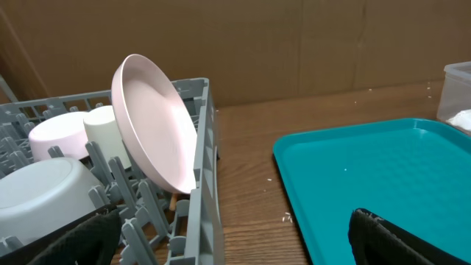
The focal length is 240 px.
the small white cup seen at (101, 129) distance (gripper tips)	12.1 inches
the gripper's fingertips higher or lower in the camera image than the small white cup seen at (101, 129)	lower
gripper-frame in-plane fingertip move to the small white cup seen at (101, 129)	7.5 inches to the left, then 2.8 inches down
